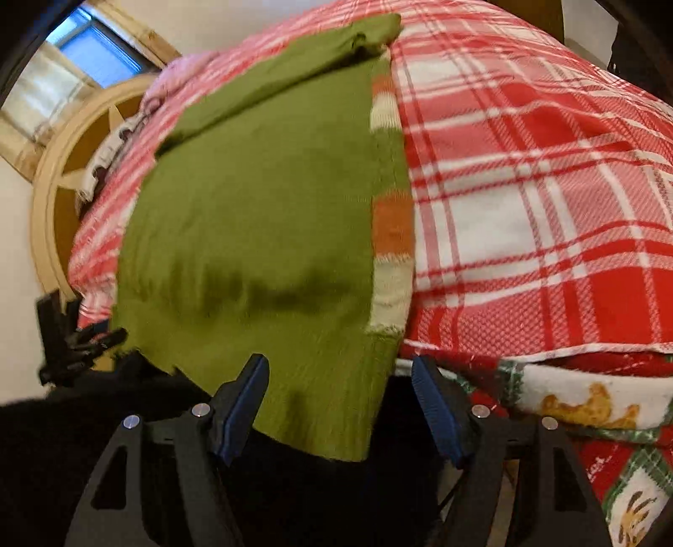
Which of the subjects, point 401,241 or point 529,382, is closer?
point 529,382

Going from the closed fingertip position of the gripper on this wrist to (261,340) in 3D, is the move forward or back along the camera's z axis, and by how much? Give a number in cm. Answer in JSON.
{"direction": "forward", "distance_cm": 4.9}

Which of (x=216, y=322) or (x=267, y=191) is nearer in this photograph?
(x=267, y=191)

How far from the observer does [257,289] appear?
177mm

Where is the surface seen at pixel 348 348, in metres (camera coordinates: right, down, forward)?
(0.006, 0.033, 0.143)

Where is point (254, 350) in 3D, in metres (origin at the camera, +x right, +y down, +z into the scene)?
(-0.062, 0.045, 0.178)

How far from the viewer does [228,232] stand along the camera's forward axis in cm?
19.2

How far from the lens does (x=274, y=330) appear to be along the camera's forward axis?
0.573 ft

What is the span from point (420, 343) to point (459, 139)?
0.130 meters

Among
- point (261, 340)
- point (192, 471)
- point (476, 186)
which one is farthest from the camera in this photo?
point (261, 340)

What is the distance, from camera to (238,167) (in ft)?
0.678

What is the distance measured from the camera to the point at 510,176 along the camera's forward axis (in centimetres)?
11.4

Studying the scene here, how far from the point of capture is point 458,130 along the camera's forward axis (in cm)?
13.5

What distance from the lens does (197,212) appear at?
0.218 m

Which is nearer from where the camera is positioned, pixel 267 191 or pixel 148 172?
pixel 267 191

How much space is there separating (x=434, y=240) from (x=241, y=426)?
0.126m

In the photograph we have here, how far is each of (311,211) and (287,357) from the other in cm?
9.6

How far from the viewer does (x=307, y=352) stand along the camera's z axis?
0.510ft

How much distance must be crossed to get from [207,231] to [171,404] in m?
0.150

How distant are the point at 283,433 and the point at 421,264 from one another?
127 mm

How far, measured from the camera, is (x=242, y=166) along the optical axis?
20.5cm

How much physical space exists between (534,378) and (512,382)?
1.1 cm

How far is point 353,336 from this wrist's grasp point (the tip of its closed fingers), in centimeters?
1.9

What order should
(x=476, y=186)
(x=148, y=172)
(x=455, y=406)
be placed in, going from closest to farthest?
1. (x=455, y=406)
2. (x=476, y=186)
3. (x=148, y=172)

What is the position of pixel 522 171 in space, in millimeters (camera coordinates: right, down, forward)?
(107, -69, 111)

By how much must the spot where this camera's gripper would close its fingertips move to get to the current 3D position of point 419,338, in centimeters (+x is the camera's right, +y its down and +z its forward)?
(4.1, -1.1, 0.0)

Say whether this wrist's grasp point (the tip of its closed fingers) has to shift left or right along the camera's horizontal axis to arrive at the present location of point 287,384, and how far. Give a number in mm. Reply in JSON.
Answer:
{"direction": "left", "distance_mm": 33}
